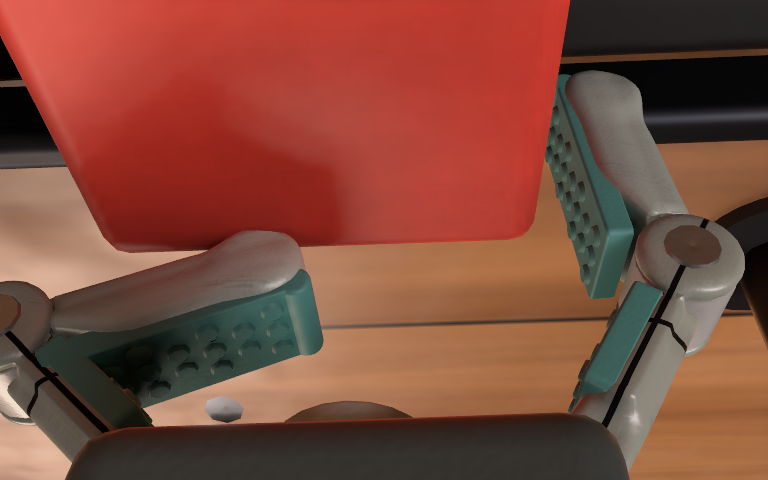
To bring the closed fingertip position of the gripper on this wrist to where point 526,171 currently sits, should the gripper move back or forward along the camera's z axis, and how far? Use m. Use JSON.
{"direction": "back", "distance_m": 0.030}

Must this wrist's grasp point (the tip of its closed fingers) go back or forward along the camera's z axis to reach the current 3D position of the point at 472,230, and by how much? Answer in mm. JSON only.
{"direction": "back", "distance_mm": 22}

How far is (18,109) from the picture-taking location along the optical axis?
0.434 ft

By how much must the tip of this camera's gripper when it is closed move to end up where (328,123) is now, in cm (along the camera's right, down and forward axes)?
(-0.5, 0.4, -3.6)

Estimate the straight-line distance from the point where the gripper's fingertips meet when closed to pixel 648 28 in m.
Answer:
0.05

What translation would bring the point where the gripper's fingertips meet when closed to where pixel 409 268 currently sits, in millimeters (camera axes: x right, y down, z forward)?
(8, 25, 79)

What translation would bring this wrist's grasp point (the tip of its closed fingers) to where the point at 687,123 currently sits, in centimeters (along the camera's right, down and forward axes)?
(5.3, -0.3, 0.6)

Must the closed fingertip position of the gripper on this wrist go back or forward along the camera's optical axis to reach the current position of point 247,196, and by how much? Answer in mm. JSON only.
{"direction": "back", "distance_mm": 28}

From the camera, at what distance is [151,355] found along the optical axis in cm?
9.0

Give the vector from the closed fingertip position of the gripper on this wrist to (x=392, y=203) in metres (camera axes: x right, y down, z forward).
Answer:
(0.002, 0.012, -0.026)

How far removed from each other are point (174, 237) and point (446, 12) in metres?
0.05

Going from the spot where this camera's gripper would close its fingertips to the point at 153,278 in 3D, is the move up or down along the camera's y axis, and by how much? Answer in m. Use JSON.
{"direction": "down", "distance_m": 0.022}

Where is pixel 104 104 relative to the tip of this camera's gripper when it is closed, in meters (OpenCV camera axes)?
(-0.030, 0.002, -0.039)

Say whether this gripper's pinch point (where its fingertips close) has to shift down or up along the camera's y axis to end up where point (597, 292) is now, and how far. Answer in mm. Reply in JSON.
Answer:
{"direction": "down", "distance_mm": 24}

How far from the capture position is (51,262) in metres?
0.20

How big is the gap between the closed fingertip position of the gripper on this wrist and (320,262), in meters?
0.08

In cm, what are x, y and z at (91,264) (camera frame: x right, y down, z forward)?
(-7.9, 0.7, 19.6)

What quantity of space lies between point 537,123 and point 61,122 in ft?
0.18

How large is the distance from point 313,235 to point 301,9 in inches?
1.33

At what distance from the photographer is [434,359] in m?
0.23
